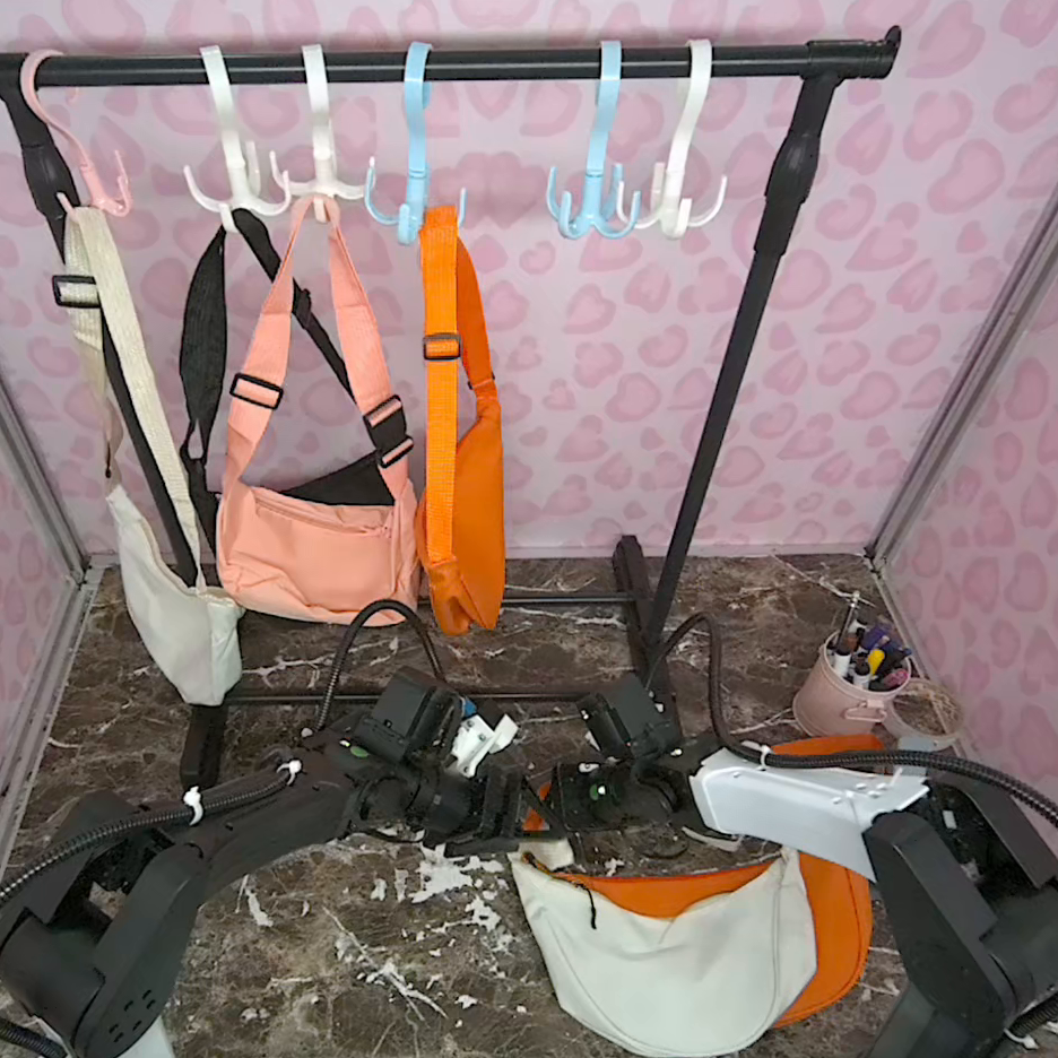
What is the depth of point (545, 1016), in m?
0.832
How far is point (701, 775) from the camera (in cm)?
66.2
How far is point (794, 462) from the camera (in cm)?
115.0
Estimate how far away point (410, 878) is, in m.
0.922
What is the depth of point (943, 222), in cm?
90.6
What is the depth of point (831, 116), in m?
0.613
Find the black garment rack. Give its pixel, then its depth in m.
(14, 76), 0.584 m
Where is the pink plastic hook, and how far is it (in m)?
(28, 64), 0.580 m
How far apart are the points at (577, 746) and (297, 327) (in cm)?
57.5
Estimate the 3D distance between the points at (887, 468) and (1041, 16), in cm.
51.9
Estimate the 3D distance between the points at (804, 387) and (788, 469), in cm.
12.8
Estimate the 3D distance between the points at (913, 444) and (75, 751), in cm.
115.2
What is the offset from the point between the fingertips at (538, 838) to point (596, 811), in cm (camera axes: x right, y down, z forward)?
5.8, -2.5, 0.8
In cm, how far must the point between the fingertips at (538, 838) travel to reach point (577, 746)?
21.8
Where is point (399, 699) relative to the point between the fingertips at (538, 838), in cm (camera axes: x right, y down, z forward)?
-13.2, -14.5, -10.6
